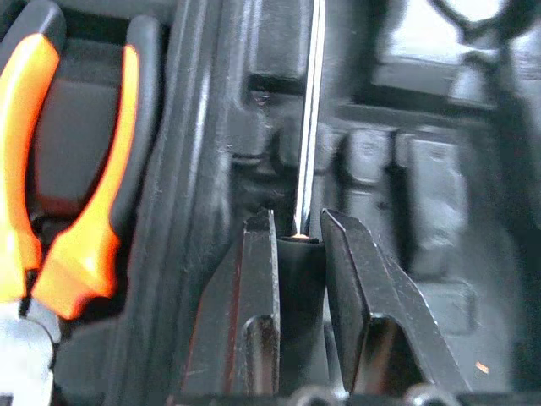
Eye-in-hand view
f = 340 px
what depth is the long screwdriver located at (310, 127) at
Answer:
Approximately 11 cm.
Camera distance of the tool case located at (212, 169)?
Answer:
Approximately 10 cm.
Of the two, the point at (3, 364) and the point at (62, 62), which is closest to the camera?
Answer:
The point at (3, 364).
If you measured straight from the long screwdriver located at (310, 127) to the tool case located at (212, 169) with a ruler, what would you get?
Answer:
Approximately 4 cm.
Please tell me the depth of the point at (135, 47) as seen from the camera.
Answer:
Approximately 10 cm.
